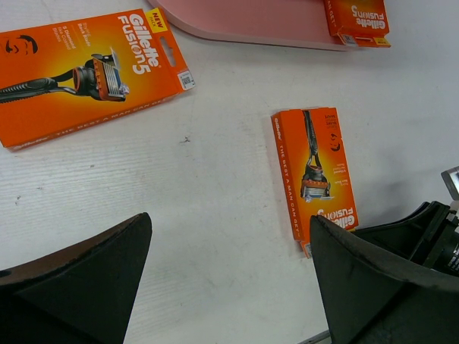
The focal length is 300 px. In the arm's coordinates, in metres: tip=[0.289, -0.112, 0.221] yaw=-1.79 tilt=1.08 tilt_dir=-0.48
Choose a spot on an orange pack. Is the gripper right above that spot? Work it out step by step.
Orange pack: pixel (77, 75)
Going straight down, the gripper lands at: (159, 222)
Offset right in the picture: about -0.093 m
Offset up in the picture: about 0.144 m
Picture right, in the arm's axes = (cos(yaw), sin(yaw)) = (cos(-1.79), sin(-1.79)) = (-0.217, -0.976)
Picture up, in the arm's axes = (-sin(yaw), cos(yaw)) = (0.976, -0.217)
Move = offset right * picture right + offset up * picture up = -0.093 * (-0.217, -0.976) + 0.144 * (0.976, -0.217) = (0.161, 0.060) m
Goal = tip + move = (0.289, -0.112) + (0.161, 0.060) = (0.450, -0.052) m
Distance to move = sqrt(0.161^2 + 0.060^2) = 0.172 m
Lined up (within 0.02 m)? 0.172 >= 0.02, so no
